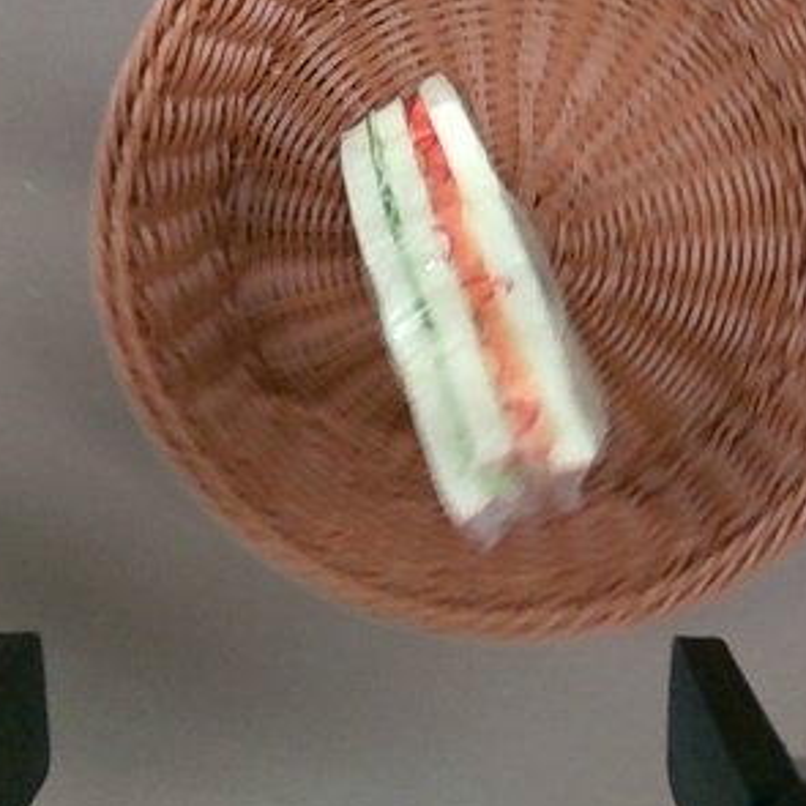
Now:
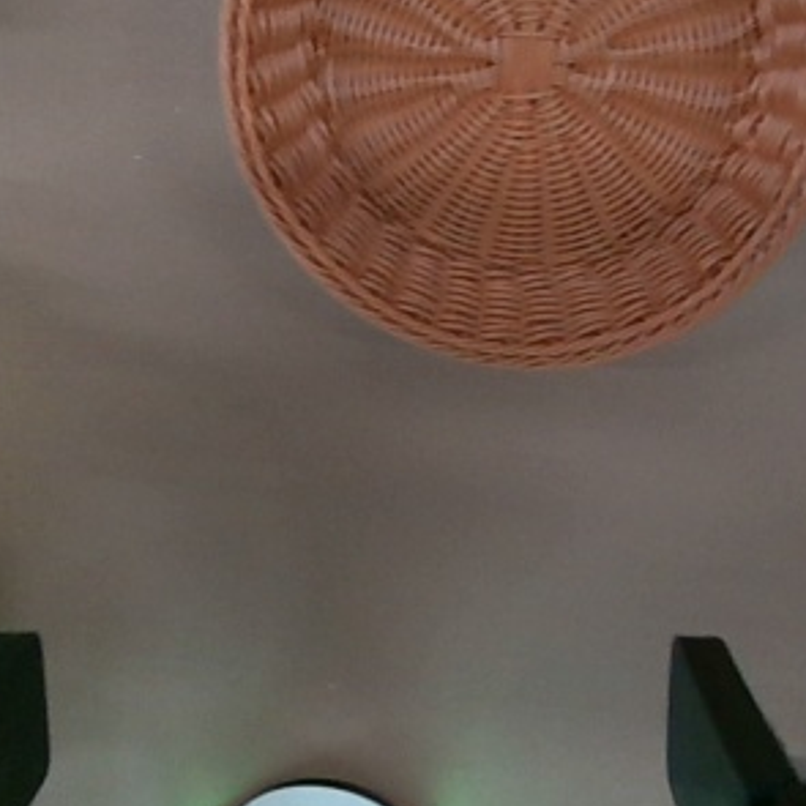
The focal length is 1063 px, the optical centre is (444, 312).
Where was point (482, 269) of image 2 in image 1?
[386, 482]
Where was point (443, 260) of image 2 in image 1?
[339, 461]
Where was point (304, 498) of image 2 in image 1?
[95, 703]
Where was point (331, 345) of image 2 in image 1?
[172, 525]
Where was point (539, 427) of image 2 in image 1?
[416, 677]
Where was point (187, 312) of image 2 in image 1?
out of view
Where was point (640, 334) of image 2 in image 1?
[579, 621]
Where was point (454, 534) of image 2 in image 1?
[280, 782]
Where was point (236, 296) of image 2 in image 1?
[59, 438]
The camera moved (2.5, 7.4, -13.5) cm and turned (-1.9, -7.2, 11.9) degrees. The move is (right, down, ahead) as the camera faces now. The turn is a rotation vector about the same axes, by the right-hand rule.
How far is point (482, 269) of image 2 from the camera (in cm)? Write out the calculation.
Match in image 1: (386, 482)
Lens distortion: small
Corrected for the turn = (386, 482) rotated by (1.9, 7.2, -11.9) degrees = (551, 441)
Disparity in y = 441 − 269 = 172 px
Pixels from centre = 441 − 312 = 129 px
Depth = (focal length × move down − pixels from centre × move ahead) / disparity = (1063 × 7.4 − 129 × (-13.5)) / 172 = (7866.2 − (-1741.5)) / 172 = 9607.7 / 172 = 55.9 cm
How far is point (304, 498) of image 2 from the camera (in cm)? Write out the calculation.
Match in image 1: (95, 703)
Lens distortion: small
Corrected for the turn = (95, 703) rotated by (1.9, 7.2, -11.9) degrees = (320, 701)
Disparity in y = 701 − 498 = 203 px
Pixels from centre = 701 − 312 = 389 px
Depth = (focal length × move down − pixels from centre × move ahead) / disparity = (1063 × 7.4 − 389 × (-13.5)) / 203 = (7866.2 − (-5251.5)) / 203 = 13117.7 / 203 = 64.6 cm
